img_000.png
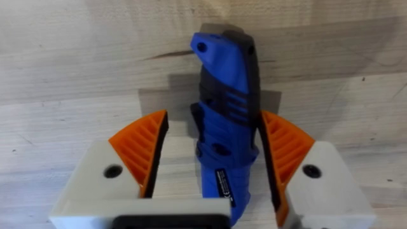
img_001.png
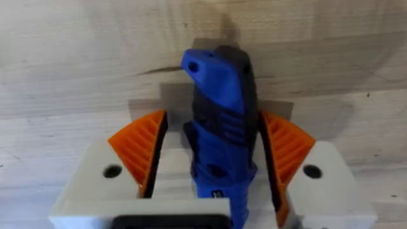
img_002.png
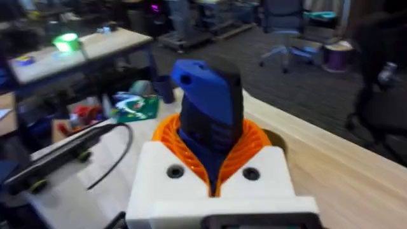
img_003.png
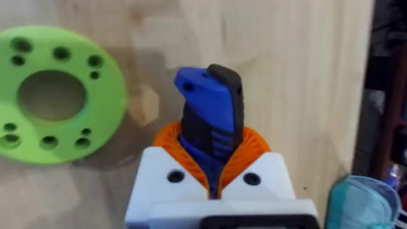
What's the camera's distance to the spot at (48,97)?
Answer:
174 mm
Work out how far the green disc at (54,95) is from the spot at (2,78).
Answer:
34 mm
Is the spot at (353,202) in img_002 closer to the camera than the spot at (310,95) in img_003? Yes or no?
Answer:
No
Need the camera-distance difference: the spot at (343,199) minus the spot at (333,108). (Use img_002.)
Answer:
-1724 mm
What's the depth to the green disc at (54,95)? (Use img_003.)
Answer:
176 mm
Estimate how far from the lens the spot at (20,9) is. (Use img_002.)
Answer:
3667 mm
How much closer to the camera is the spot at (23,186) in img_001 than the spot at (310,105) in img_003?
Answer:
158 mm
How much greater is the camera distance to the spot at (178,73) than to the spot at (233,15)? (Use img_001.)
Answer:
23 mm
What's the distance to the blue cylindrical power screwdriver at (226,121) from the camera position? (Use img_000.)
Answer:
155 mm
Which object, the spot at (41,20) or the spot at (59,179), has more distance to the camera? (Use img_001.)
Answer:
The spot at (59,179)
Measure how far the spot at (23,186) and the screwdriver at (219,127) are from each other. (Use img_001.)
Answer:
233 mm
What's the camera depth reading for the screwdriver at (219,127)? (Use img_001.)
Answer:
140 mm
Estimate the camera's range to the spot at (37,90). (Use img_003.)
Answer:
169 mm
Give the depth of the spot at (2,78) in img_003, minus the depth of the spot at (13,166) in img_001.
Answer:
-78 mm
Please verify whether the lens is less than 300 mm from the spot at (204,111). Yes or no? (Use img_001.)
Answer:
Yes
